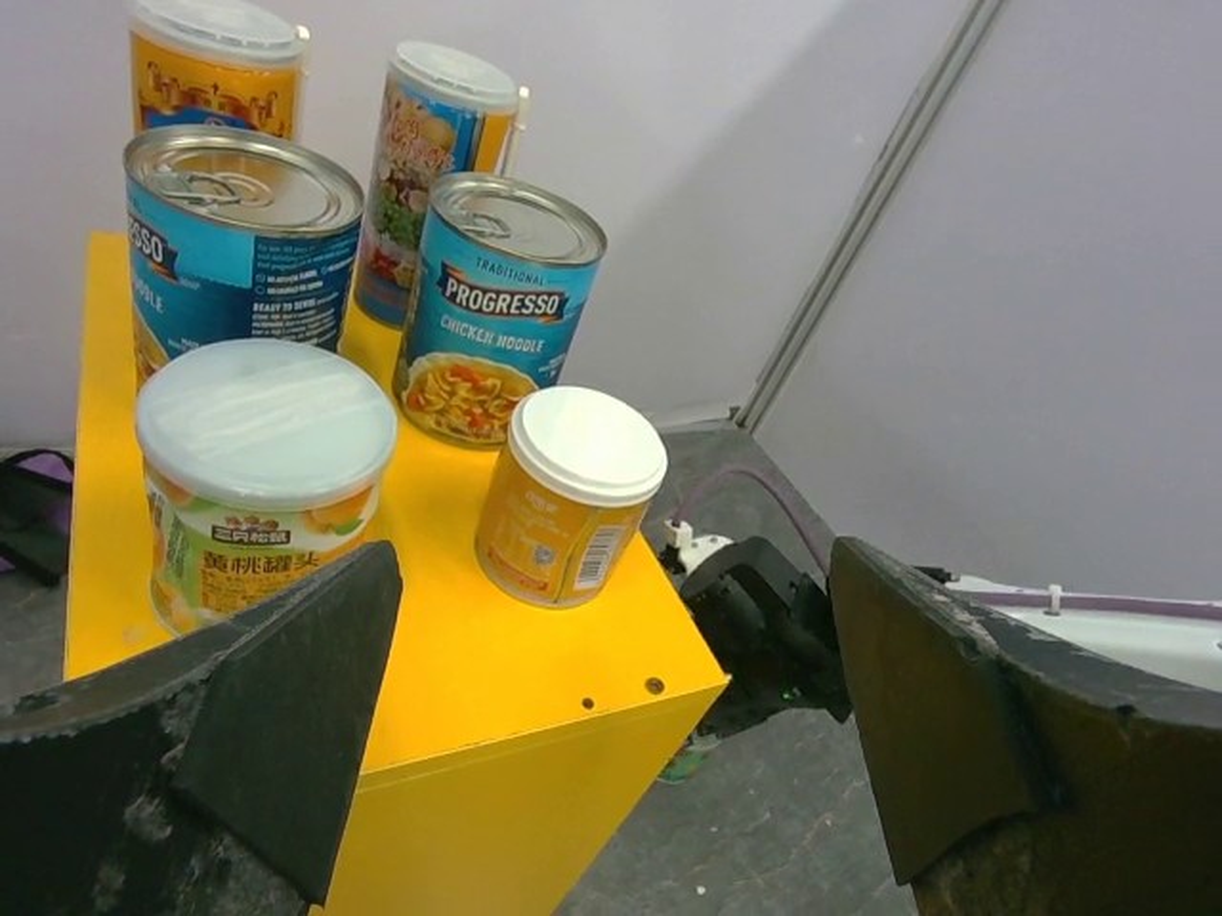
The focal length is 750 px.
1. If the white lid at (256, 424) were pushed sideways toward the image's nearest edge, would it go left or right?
left
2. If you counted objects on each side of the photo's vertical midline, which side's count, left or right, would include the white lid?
left
